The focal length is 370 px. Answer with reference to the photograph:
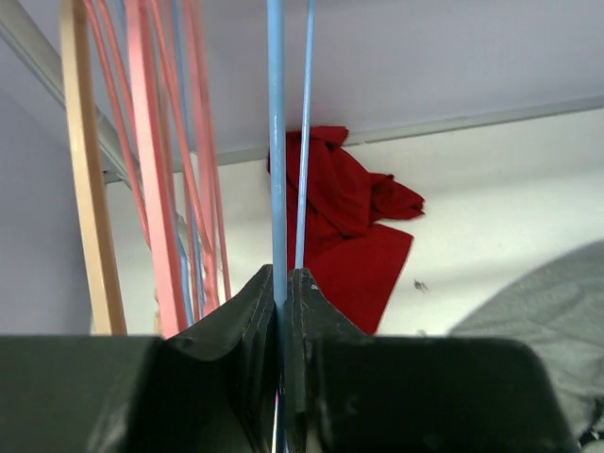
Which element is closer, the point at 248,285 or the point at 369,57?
the point at 248,285

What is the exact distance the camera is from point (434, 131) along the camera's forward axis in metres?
0.640

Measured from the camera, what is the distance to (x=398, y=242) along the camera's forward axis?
0.559 m

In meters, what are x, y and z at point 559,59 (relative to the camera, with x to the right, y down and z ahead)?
(0.399, -0.264, 0.558)

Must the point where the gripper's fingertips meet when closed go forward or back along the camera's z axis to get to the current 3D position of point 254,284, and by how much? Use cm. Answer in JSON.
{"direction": "back", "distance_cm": 3.3}

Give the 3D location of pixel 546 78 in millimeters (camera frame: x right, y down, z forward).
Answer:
(403, -249, 591)

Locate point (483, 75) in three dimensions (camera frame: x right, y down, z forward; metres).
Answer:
(0.286, -0.243, 0.564)

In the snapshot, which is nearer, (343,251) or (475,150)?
(343,251)

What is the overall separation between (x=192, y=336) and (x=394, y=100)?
23.15 inches

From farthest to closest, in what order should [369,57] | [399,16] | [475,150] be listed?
[475,150]
[369,57]
[399,16]

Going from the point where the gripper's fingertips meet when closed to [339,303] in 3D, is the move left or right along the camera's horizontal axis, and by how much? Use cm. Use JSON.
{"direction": "right", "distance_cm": 6.3}

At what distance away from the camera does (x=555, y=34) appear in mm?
514

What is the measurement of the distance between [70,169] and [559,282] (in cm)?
76.8

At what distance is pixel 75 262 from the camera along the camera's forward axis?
58.2 cm

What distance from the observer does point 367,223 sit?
0.536m

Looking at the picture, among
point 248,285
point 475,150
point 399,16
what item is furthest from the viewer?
point 475,150

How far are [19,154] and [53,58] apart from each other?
1.153 feet

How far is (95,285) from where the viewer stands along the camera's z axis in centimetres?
15.4

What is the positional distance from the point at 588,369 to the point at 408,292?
0.756ft

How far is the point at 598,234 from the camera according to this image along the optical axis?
1.790 ft

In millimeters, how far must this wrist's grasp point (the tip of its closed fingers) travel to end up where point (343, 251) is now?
397

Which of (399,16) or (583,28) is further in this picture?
(583,28)

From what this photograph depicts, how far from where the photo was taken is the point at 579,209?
564mm

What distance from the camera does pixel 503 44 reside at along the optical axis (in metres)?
0.517

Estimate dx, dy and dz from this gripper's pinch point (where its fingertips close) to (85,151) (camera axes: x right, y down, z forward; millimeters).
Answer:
(-87, -52, 9)

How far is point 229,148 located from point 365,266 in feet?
1.017
